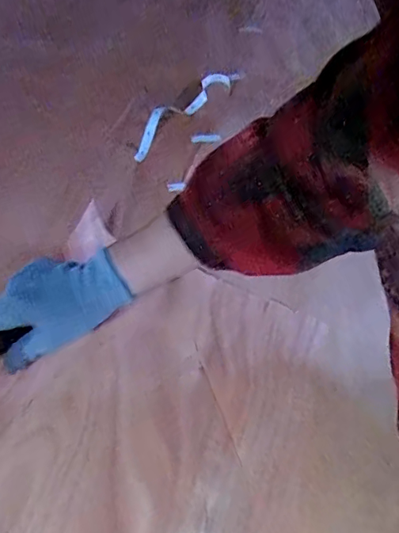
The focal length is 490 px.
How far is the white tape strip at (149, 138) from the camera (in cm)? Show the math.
Endpoints: (160, 106), (137, 162)
Real size: about 9.3 cm
Size in pixels = sqrt((160 - 137)^2 + (162 - 106)^2) = 61 px
Distance = focal length * real size / size in pixels = 490 * 9.3 / 61 = 74.7 cm
